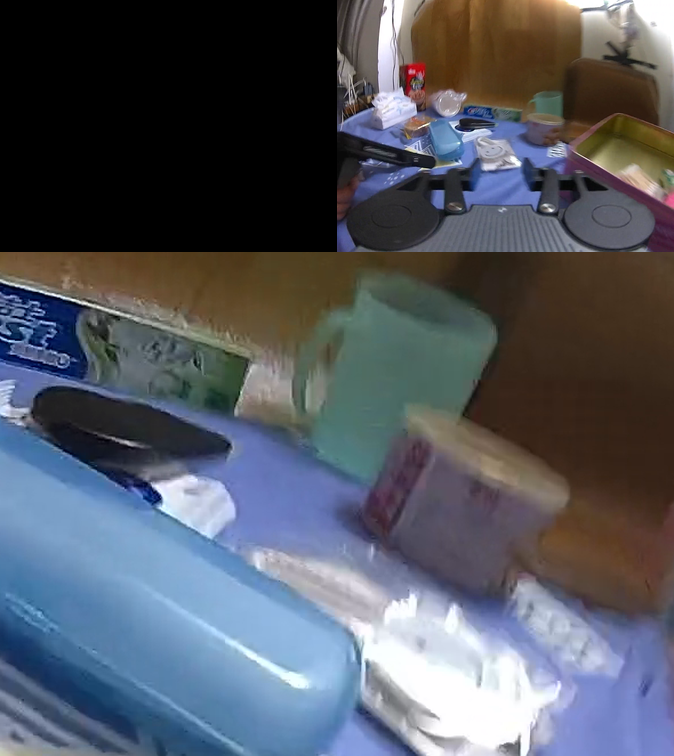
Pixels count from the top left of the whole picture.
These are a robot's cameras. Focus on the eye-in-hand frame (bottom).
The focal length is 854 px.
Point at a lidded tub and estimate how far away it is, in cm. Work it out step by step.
Location: (466, 506)
Edges: (383, 460), (533, 546)
Span in pixels = √((533 − 383)² + (546 − 460)²) = 173 px
Actual span ≈ 7.5 cm
Distance = focal length × actual span ÷ span in pixels = 854 × 7.5 ÷ 173 = 37.0 cm
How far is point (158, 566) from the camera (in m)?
0.20
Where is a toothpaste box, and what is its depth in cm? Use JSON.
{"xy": [55, 335], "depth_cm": 39.6}
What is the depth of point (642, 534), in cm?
57.9
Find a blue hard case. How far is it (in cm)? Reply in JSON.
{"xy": [101, 586], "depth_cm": 19.0}
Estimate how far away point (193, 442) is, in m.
0.30
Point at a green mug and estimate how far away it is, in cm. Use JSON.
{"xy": [398, 381], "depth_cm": 41.8}
